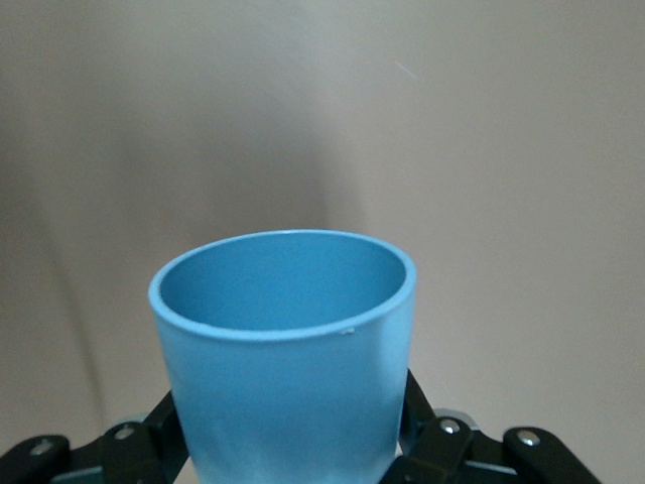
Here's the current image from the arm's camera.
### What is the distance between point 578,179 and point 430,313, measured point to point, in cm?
13.1 centimeters

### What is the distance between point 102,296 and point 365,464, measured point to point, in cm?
20.4 centimeters

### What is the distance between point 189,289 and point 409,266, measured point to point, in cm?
7.3 centimeters

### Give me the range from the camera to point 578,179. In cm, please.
25.4 centimeters

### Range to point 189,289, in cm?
12.9 centimeters

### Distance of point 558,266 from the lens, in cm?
25.4 centimeters

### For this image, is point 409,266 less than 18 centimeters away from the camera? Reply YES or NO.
YES

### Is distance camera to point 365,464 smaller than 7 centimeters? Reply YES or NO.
NO

